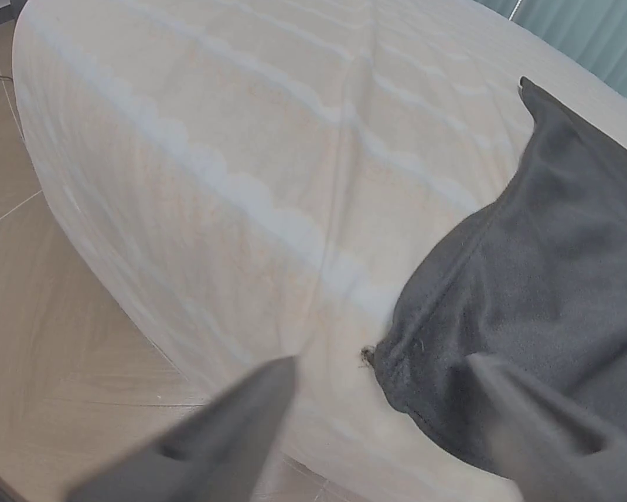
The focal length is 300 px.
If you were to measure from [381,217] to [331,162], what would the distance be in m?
0.037

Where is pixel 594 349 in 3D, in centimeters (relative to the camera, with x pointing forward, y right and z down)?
(10.2, 12.6, 5.2)

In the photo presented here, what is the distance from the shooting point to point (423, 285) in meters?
0.113

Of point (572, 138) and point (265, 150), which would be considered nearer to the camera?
point (265, 150)

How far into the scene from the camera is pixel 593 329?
0.346ft

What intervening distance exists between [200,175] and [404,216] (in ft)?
0.308

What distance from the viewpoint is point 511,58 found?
14.04 inches

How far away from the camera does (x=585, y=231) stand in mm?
138

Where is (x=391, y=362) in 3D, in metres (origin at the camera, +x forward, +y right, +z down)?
(0.103, 0.026, 0.040)

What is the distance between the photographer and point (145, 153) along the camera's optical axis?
14.1cm

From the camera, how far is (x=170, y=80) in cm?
15.9

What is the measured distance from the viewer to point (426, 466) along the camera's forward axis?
116 mm

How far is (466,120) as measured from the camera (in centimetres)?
18.6

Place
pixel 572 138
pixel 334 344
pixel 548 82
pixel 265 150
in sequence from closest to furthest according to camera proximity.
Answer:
pixel 334 344 < pixel 265 150 < pixel 572 138 < pixel 548 82

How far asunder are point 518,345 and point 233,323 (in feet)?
0.397

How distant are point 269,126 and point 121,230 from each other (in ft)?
0.344

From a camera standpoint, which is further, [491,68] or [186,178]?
[491,68]

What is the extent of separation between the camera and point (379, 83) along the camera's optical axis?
191 millimetres

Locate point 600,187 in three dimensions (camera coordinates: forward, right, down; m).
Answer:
(0.167, 0.222, -0.043)

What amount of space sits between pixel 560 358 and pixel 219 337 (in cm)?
15.8

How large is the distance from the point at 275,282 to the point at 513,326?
0.322 ft

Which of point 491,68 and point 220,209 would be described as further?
point 491,68

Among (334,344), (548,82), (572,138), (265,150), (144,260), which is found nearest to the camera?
(334,344)
